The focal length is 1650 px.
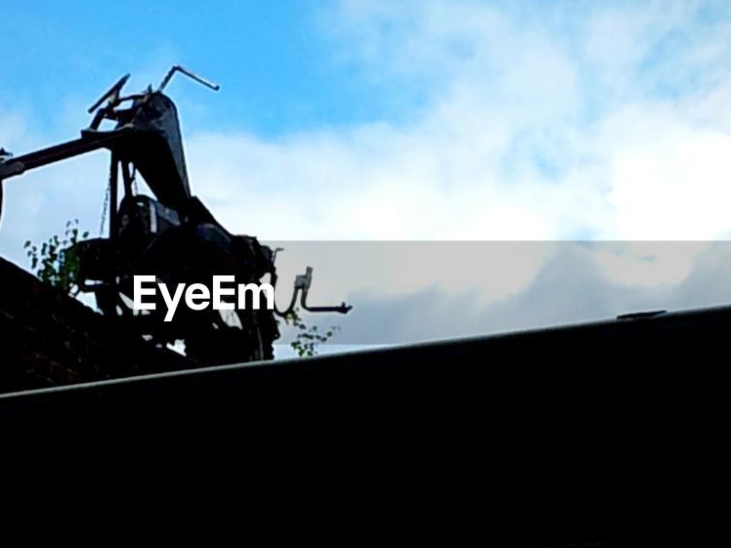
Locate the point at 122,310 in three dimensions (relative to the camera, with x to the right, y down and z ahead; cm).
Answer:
(-180, 27, 1223)

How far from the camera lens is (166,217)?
40.9 feet

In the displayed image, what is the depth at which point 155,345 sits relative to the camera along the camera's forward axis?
28.8 ft

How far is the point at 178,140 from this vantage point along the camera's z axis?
13012mm

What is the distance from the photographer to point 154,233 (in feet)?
39.8

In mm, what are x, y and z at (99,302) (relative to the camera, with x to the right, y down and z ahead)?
(-1970, 209, 12169)

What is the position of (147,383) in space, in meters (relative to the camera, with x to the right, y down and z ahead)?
(-0.68, 0.34, 5.16)

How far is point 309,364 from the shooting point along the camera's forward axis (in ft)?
16.6

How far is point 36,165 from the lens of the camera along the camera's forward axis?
10514mm

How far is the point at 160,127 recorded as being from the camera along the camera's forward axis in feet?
41.8

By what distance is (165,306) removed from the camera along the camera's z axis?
475 inches

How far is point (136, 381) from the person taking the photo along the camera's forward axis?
515 centimetres
